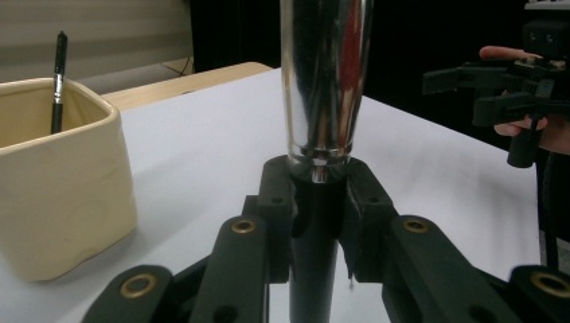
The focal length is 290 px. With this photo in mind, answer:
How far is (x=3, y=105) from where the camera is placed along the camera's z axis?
0.190 meters

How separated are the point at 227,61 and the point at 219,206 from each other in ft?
4.401

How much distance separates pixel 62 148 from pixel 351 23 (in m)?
0.169

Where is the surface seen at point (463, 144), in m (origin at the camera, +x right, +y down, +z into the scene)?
(0.294, -0.028, 0.481)

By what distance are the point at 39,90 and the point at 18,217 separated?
3.74 inches

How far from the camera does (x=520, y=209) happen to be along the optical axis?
1.187ft

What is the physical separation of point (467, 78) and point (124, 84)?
1.655 meters

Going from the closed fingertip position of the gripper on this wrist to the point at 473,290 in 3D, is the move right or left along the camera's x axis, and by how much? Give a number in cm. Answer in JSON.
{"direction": "right", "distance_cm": 2.3}

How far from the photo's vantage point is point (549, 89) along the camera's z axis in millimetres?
235

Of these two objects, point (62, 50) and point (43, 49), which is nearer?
point (62, 50)

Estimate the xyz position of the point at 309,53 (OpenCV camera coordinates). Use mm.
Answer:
(5, -24, 64)

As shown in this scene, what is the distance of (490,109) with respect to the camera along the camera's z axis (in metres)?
0.231

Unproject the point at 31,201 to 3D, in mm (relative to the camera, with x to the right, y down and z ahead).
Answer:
(-139, 22, 158)

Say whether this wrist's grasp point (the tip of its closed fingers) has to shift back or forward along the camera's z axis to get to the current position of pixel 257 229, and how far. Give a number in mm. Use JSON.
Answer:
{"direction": "back", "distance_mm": 45}

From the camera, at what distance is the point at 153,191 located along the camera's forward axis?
0.283m

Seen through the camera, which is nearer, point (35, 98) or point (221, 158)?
point (35, 98)

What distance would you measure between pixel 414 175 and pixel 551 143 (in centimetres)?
14.1

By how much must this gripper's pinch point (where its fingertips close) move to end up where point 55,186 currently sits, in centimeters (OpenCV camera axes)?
(-14.1, 0.7, 5.1)

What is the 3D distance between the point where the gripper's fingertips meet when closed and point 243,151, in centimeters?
25.7

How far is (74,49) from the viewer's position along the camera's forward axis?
1273mm

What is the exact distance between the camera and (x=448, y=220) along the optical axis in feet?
1.059

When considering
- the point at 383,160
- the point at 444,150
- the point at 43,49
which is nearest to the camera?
the point at 383,160

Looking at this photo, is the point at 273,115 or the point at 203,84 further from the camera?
the point at 203,84

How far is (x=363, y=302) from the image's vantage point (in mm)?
226

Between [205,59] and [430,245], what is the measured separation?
149.1 centimetres

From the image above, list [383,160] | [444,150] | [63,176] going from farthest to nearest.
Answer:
[444,150] > [383,160] > [63,176]

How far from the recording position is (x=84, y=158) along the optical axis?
17.1cm
